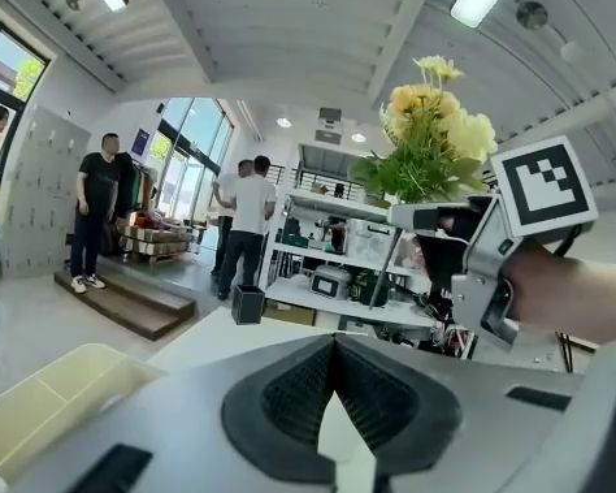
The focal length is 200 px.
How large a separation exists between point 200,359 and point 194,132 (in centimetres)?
557.3

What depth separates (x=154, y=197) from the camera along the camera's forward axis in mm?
3205

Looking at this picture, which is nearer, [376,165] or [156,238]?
[376,165]

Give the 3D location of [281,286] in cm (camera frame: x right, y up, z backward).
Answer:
(-22.3, -33.5, -161.8)

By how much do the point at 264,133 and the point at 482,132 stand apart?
7598mm

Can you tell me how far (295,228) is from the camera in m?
1.541

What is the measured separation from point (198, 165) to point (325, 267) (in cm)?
506.7

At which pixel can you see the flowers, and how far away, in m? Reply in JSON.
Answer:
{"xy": [430, 146], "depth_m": 0.173}

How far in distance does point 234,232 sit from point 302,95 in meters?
1.644

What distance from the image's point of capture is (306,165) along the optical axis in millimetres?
1898

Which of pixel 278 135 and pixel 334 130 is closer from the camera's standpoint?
pixel 334 130

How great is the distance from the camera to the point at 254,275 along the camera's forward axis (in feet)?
6.585

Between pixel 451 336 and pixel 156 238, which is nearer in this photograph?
pixel 451 336

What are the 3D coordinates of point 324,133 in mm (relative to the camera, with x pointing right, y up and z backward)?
(129, 1009, -1591)

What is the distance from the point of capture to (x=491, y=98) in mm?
1128

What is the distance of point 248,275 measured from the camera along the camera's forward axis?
77.46 inches

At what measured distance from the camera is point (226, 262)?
1.889 meters

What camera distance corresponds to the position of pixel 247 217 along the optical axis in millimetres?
1865
